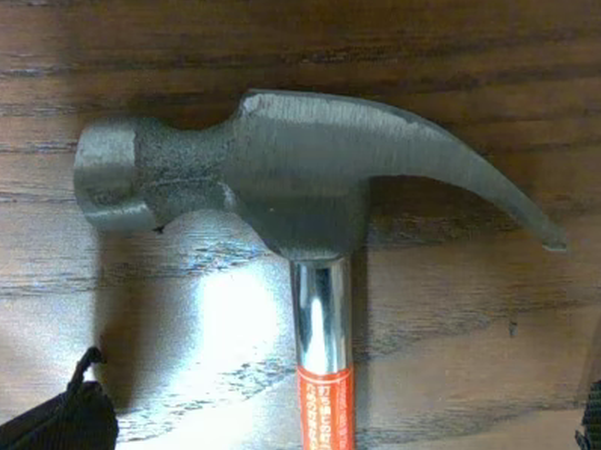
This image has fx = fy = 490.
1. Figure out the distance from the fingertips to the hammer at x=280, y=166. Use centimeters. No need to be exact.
Looks like 6cm.
